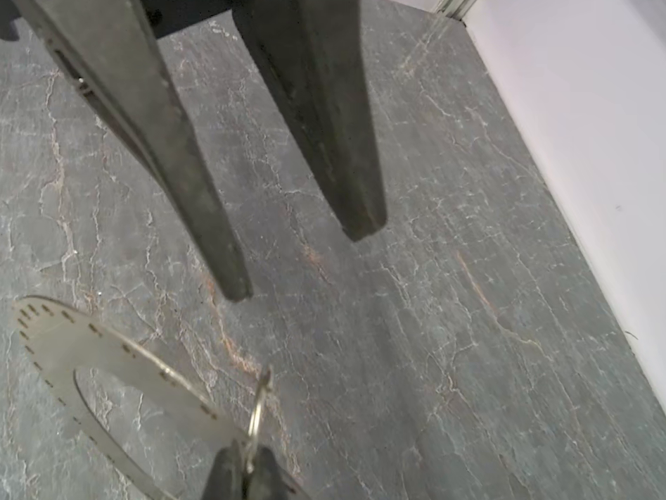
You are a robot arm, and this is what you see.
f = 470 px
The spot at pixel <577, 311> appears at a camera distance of 56.0 centimetres.
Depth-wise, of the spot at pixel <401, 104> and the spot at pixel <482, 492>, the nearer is the spot at pixel <482, 492>.
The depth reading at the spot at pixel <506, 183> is 61.3 centimetres.
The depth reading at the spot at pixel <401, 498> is 36.0 centimetres.
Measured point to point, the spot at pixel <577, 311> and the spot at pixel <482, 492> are 24.1 centimetres apart.
